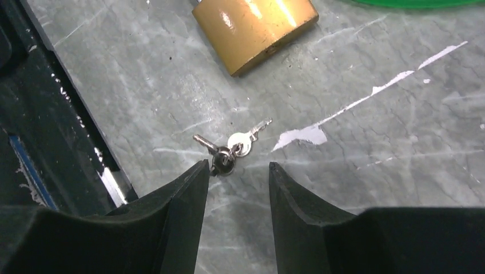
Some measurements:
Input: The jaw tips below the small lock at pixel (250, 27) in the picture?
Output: yes
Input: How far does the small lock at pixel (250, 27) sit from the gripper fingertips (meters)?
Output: 0.079
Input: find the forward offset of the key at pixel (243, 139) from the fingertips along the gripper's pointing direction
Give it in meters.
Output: 0.017
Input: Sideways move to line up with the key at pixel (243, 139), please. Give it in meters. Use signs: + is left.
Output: -0.003
